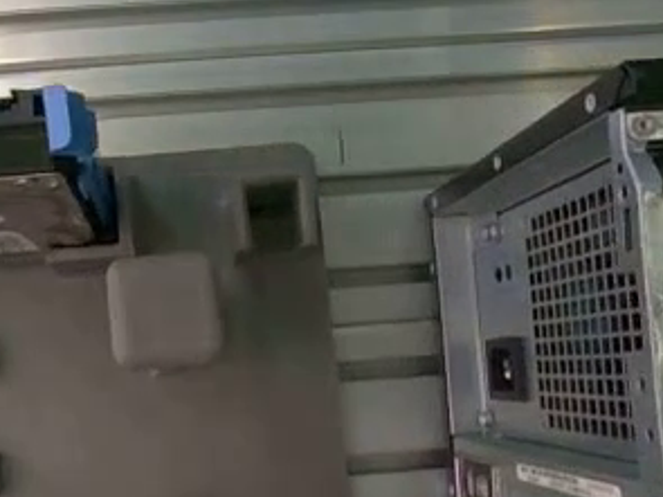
Where along the depth axis is point x=491, y=466, counting from the camera? Roughly is fine. Tell me briefly.
Point x=491, y=466 is at a depth of 0.33 m.
If I'm looking through this camera, how far away is point x=131, y=163? Roughly is fine. Tell me briefly.
Seen from the camera, point x=131, y=163 lies at a depth of 0.37 m.
What distance is point x=1, y=426 from the camera at? Roughly is fine. Tell me briefly.
Point x=1, y=426 appears at a camera distance of 0.34 m.
